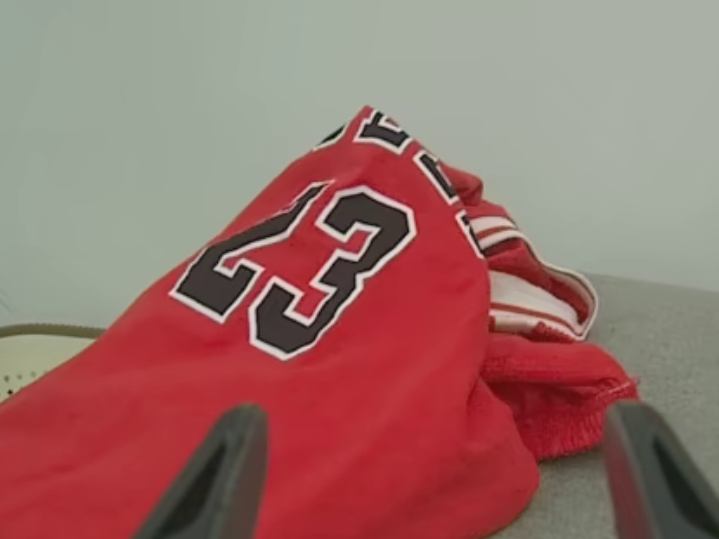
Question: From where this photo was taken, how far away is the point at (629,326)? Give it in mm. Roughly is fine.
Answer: Relative to the camera, the point at (629,326) sits at a depth of 409 mm.

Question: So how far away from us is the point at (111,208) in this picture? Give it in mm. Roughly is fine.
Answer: From the viewpoint of this photo, the point at (111,208) is 792 mm away.

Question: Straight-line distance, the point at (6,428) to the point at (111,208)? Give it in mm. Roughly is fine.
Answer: The vector from the point at (6,428) to the point at (111,208) has a length of 472 mm.

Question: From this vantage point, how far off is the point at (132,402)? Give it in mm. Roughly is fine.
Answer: The camera depth at the point at (132,402) is 309 mm.

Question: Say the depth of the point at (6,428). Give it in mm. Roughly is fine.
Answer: Measured from the camera, the point at (6,428) is 342 mm away.

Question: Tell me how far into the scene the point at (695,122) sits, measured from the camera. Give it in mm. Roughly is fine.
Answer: The distance from the camera to the point at (695,122) comes out to 598 mm.

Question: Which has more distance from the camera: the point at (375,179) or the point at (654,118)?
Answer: Given the point at (654,118) and the point at (375,179), the farther one from the lens is the point at (654,118).

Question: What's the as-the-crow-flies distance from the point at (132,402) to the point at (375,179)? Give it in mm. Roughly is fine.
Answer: The distance separating the point at (132,402) and the point at (375,179) is roughly 128 mm.

